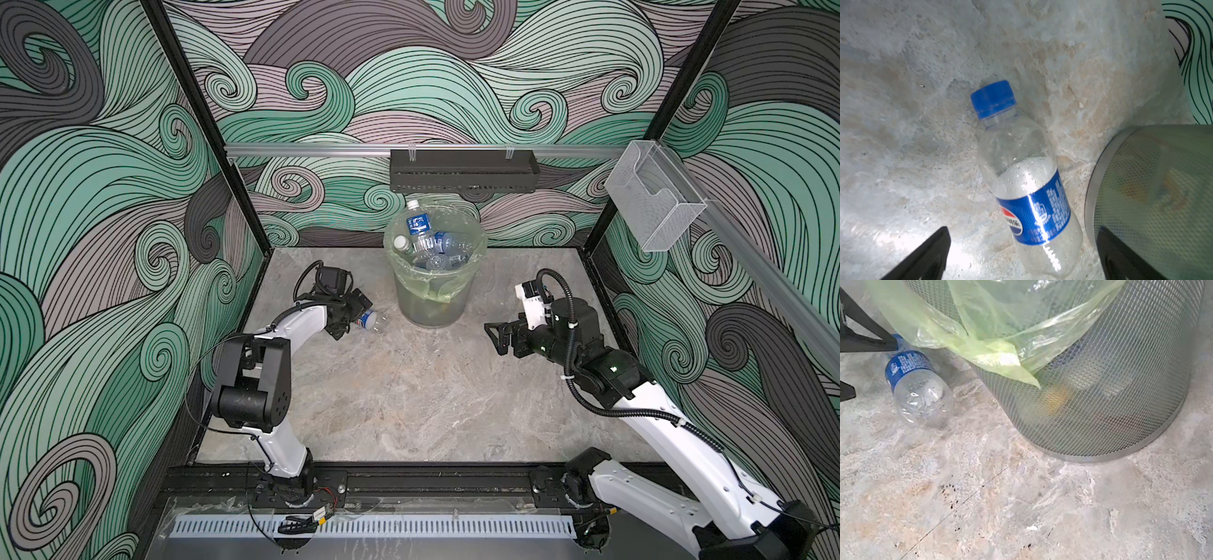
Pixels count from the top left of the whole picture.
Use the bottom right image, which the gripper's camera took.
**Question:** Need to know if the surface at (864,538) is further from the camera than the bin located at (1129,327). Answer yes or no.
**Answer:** Yes.

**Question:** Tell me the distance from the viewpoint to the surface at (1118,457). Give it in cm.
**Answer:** 37.7cm.

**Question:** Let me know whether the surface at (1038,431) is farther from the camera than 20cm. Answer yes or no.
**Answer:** Yes.

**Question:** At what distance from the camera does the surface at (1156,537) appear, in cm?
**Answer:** 32.8cm.

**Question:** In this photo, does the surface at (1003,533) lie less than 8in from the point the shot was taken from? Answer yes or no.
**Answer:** No.

